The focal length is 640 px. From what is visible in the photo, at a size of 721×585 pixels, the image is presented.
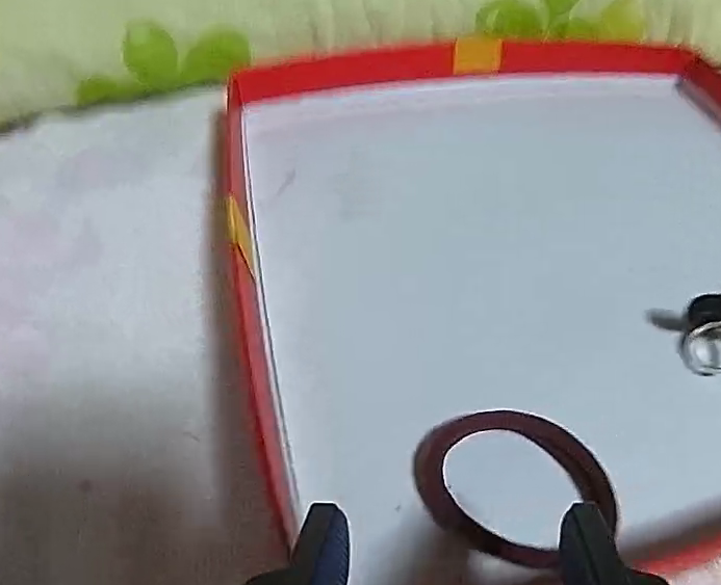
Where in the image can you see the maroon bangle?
(515, 503)

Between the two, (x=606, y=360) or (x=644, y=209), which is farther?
(x=644, y=209)

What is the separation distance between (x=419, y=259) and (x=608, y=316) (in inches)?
2.76

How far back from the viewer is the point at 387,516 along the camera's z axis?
0.530 feet

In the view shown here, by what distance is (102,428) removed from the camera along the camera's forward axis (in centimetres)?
19.0

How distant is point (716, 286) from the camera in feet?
0.71

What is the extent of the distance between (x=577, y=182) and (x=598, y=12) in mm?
162

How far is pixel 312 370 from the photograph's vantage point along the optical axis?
19.8cm

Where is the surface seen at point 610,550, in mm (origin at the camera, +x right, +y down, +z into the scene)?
(42, 44, 96)

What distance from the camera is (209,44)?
323 millimetres

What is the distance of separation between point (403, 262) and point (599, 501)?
11.0 centimetres

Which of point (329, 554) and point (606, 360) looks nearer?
point (329, 554)

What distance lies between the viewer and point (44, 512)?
168 millimetres

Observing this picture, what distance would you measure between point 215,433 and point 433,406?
67 millimetres

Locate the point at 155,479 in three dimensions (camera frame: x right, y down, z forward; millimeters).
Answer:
(-62, 54, 177)

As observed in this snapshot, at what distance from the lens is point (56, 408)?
19.5 centimetres

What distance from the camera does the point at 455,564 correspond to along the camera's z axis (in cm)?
15.0

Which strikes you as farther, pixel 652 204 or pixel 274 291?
pixel 652 204
